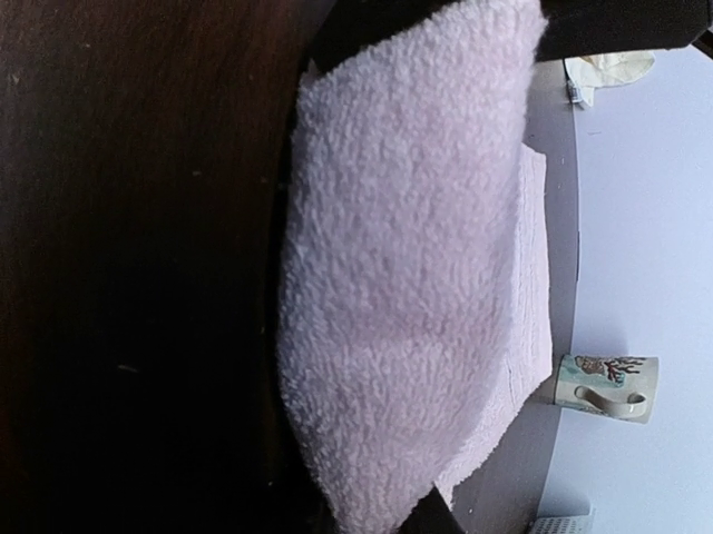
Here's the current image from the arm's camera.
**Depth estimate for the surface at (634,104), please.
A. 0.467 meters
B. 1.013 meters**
A.

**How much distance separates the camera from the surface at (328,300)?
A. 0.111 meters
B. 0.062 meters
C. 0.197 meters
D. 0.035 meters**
B.

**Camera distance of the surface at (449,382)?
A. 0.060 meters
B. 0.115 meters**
A.

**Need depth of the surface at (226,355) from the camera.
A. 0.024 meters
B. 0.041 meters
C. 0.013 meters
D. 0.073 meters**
D.

